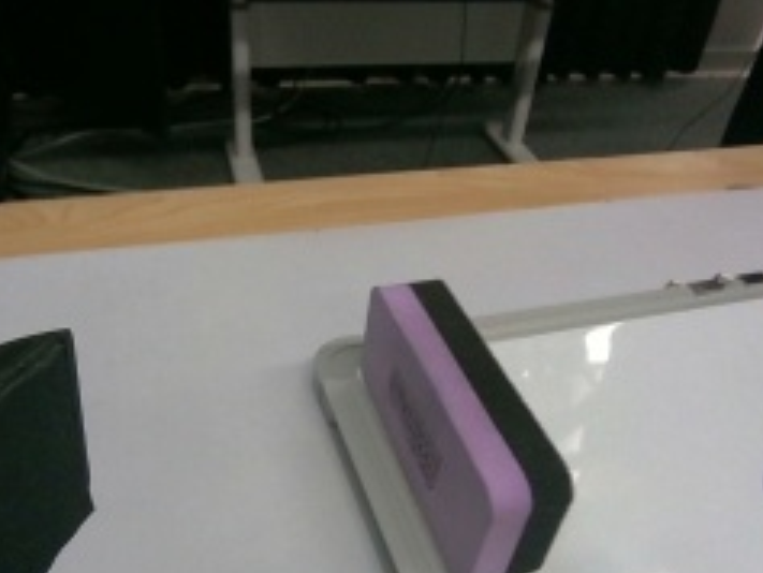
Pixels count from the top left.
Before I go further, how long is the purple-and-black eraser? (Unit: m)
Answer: approximately 0.111 meters
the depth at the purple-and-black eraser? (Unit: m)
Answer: approximately 0.204 meters
